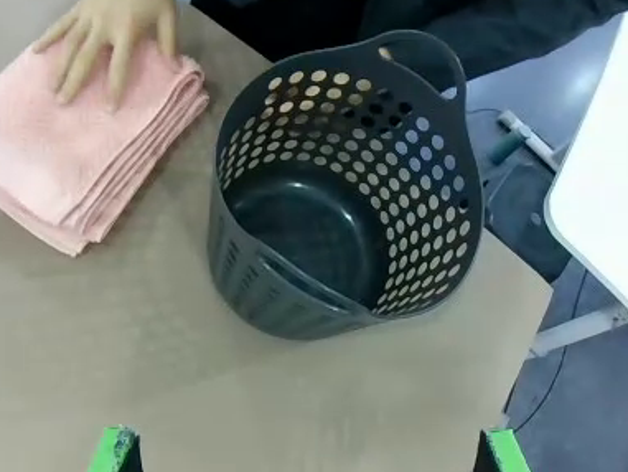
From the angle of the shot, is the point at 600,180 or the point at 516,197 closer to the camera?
the point at 600,180

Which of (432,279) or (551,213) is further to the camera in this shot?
(551,213)

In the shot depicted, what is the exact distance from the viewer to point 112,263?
1.950 feet

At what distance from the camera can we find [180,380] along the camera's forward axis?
1.875ft

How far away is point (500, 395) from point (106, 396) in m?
0.45

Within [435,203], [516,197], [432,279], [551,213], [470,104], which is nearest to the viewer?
[432,279]

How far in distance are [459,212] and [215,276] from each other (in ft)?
0.81

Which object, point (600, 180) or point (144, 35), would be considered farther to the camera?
point (600, 180)

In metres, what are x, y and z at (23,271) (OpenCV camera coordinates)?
(-0.297, 0.033, 0.561)

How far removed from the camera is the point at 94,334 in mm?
562

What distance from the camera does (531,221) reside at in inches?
55.34

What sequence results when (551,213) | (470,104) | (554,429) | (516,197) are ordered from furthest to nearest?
(470,104) > (554,429) > (516,197) > (551,213)

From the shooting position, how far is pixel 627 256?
2.798 ft

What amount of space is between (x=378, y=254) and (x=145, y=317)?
26.8cm

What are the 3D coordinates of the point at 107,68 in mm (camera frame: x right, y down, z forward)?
(-224, -186, 609)

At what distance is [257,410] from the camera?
23.02 inches

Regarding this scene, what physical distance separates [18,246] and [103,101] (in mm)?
177

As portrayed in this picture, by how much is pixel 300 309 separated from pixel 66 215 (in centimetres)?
25.2

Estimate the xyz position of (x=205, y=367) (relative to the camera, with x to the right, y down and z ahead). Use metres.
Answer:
(-0.110, 0.132, 0.584)

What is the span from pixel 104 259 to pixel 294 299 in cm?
24.5

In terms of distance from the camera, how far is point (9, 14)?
0.66 metres

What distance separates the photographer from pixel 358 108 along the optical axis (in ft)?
1.91

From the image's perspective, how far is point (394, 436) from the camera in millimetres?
618
